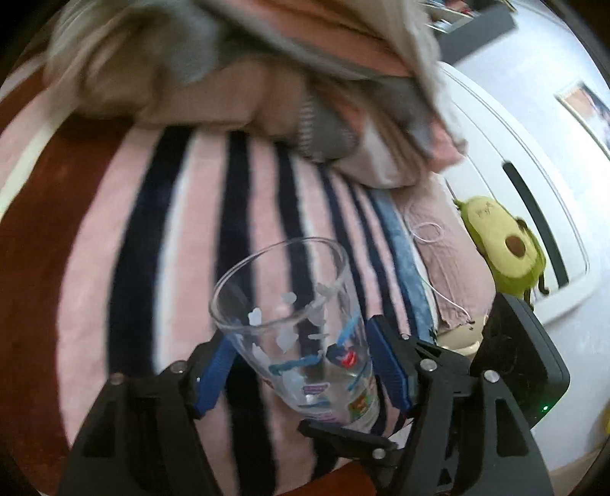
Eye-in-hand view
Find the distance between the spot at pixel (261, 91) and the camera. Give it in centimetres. 21.9 centimetres
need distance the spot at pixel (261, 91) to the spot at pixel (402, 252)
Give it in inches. 13.6 inches
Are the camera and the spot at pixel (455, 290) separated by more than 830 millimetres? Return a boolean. False
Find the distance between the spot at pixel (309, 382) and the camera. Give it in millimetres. 102 millimetres
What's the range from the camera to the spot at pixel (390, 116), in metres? 0.305 metres
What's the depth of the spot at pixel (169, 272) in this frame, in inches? 5.4 inches
